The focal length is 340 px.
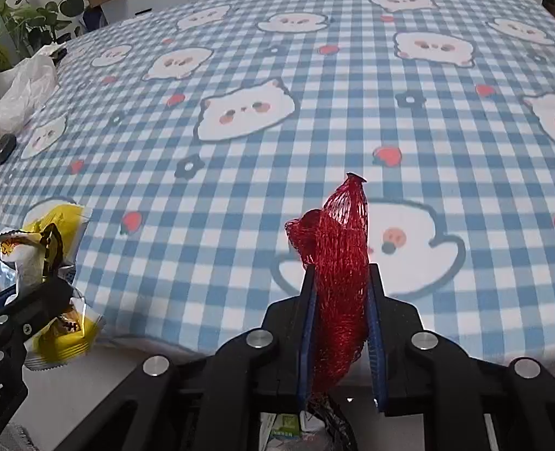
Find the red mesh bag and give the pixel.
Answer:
(337, 251)

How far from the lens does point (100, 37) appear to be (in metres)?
0.60

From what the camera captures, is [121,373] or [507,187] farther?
[121,373]

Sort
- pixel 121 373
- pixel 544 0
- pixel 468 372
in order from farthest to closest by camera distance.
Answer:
pixel 544 0, pixel 121 373, pixel 468 372

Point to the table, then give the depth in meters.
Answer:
(446, 99), 0.278 meters

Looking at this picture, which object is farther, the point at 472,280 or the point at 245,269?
the point at 245,269

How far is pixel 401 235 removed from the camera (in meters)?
0.22

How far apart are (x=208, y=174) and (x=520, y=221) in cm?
25.7

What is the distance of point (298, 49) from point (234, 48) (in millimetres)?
93

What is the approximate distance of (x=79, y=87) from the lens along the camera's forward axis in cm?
46.8

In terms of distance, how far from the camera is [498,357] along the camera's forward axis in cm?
16.0

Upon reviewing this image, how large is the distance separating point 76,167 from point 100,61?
290mm

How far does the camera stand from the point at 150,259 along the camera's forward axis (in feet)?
0.84

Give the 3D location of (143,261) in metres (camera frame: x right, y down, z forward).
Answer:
(-0.108, 0.030, 0.255)

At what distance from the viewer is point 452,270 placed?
0.646 ft

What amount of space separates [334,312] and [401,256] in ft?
0.42

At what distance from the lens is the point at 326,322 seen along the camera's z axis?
0.337 ft

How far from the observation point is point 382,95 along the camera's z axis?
0.974 feet

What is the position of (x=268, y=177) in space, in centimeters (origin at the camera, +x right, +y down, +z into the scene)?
(-0.8, -3.8, 27.1)
